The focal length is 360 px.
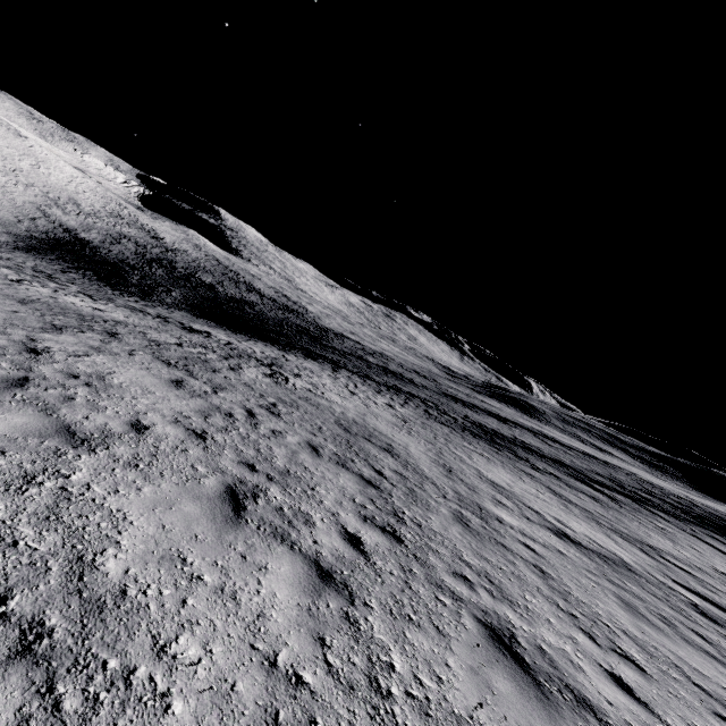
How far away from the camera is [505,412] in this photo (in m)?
61.9

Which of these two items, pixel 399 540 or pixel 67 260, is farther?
pixel 67 260

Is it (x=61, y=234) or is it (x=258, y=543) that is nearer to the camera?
(x=258, y=543)

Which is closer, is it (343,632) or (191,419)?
(343,632)

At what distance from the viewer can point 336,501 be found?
266 inches

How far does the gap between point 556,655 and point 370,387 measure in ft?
93.1

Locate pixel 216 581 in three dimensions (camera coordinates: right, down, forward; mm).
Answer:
(-1478, 2197, 3652)

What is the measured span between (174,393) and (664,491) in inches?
1645

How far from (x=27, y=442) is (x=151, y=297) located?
186ft

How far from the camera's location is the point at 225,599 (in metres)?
3.48

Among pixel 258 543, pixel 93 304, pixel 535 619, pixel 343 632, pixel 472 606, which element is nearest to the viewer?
pixel 343 632

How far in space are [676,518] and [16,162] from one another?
4753 inches

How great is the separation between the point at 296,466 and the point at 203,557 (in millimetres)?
3724

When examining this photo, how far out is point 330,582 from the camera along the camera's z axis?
443 cm

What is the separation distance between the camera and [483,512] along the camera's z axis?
10.4 metres

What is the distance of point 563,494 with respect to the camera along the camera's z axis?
19.3 meters

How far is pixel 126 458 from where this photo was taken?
5.13m

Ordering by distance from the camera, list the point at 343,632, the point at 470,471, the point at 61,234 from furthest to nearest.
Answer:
the point at 61,234, the point at 470,471, the point at 343,632

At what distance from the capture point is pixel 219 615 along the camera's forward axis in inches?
129

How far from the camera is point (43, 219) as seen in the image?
2645 inches

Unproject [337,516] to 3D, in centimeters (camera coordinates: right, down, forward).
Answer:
(-44, 262, 619)

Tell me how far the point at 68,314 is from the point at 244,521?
12.6 metres

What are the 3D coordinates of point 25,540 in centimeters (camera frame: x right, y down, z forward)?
(-295, 155, 317)
